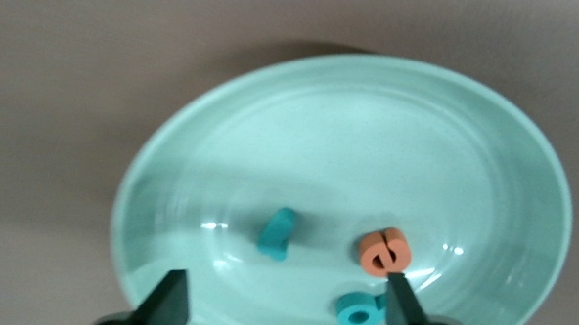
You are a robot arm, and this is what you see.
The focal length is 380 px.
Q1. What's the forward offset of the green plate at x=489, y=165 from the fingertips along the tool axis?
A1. 0.8cm.

